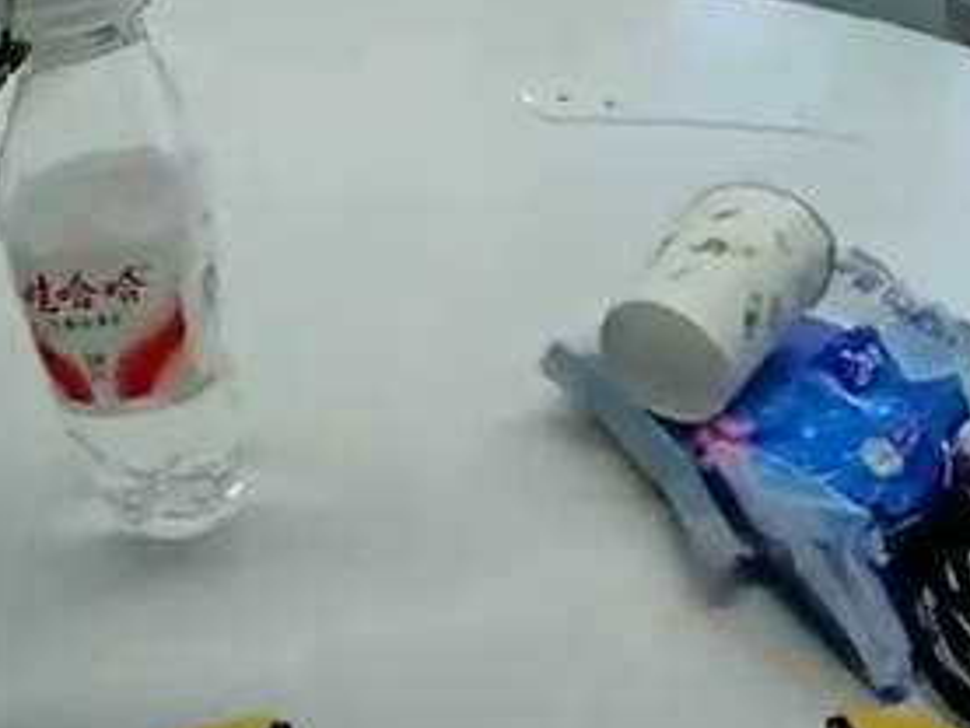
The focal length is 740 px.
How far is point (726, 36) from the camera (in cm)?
78.8
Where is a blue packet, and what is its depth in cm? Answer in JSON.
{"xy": [849, 428], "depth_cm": 26.9}
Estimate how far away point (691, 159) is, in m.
0.476
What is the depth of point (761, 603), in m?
0.226
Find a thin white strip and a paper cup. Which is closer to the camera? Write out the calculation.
Thin white strip: pixel (691, 120), depth ~ 53.3 cm
Paper cup: pixel (709, 295), depth ~ 23.6 cm
Comparison: 23.6 < 53.3
Closer to the camera: paper cup
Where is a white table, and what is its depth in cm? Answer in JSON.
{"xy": [470, 271], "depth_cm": 33.8}
